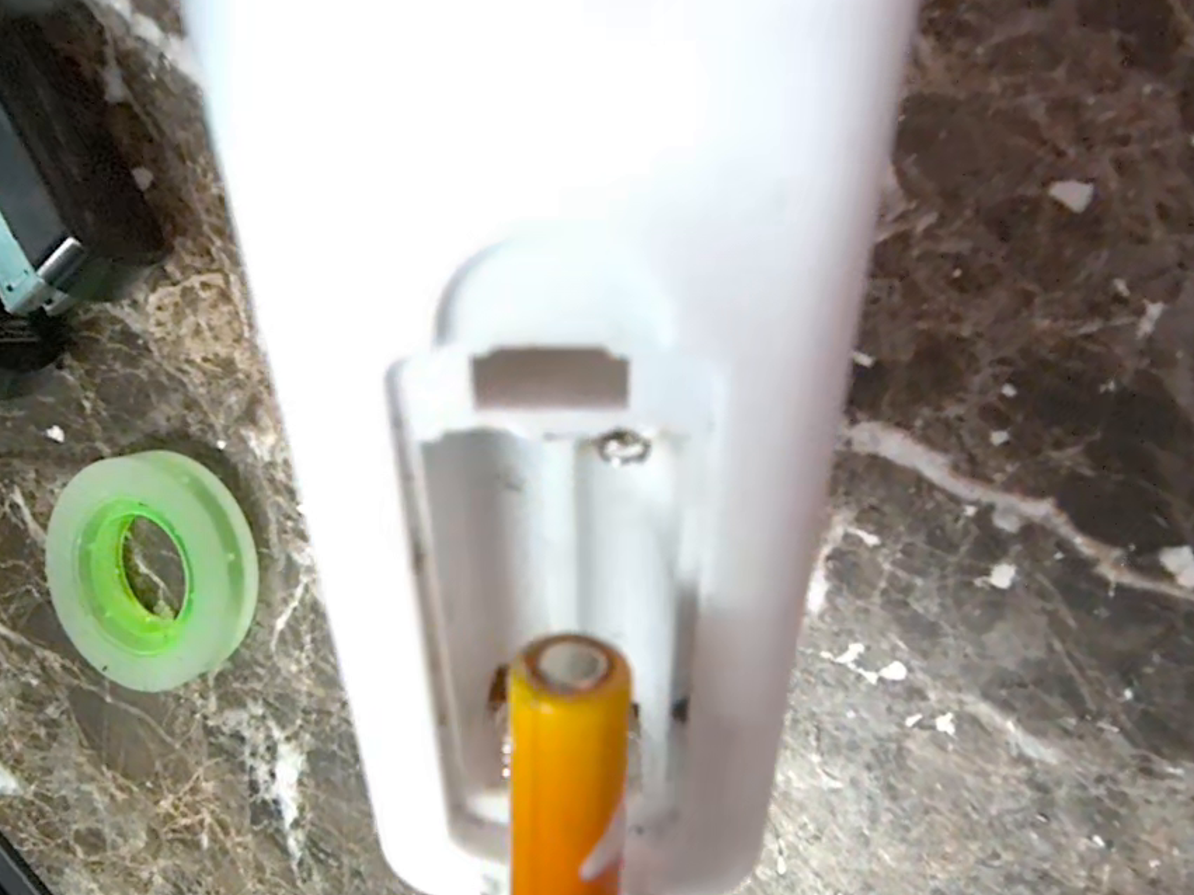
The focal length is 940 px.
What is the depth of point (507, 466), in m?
0.086
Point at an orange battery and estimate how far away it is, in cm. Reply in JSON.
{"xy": [566, 682], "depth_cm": 7.7}
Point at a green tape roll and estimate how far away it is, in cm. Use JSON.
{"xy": [163, 488], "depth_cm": 20.8}
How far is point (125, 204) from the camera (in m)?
0.202
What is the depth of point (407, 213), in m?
0.065
